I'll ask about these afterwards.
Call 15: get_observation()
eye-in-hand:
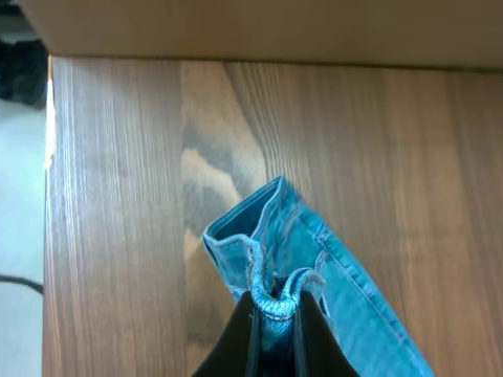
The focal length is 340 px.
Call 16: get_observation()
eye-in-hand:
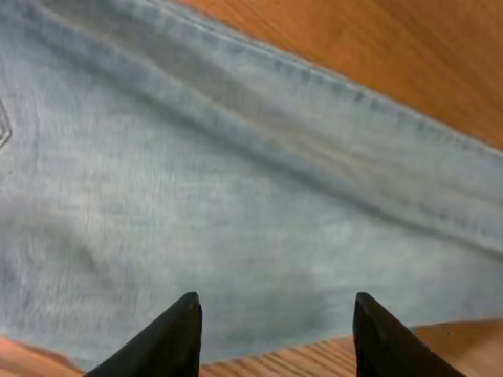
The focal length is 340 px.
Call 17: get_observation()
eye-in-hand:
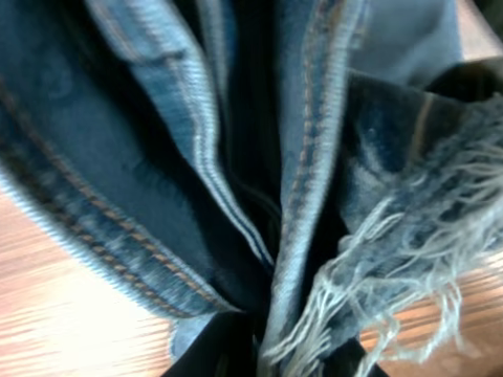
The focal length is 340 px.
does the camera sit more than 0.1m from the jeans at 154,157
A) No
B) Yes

B

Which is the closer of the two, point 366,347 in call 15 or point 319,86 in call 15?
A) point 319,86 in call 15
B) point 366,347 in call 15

B

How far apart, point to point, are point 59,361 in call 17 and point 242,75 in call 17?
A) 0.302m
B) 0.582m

A

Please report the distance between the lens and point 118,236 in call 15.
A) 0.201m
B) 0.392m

B

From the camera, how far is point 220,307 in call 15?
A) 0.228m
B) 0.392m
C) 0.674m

B

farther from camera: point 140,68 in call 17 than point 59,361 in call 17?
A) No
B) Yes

A

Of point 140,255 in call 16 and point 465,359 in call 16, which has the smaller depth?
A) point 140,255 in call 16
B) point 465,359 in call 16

A

